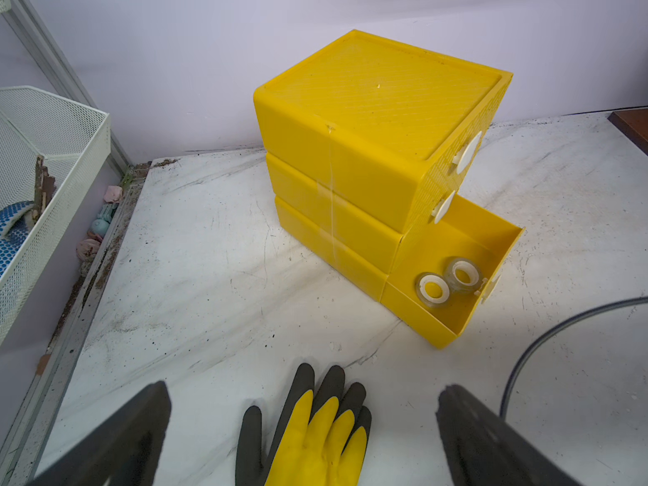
more distant: pixel (81,426) or pixel (623,261):
pixel (623,261)
depth at pixel (220,315):
39.6 cm
depth at pixel (45,373):
37.2 cm
measured depth of pixel (212,44):
46.2 cm
pixel (65,421) / pixel (87,477) distance:
40.5 cm
sensor-to-pixel (65,421) distance:
32.2 cm
depth to pixel (87,477):
5.8 cm
line length pixel (45,373) to pixel (220,315):
25.8 cm
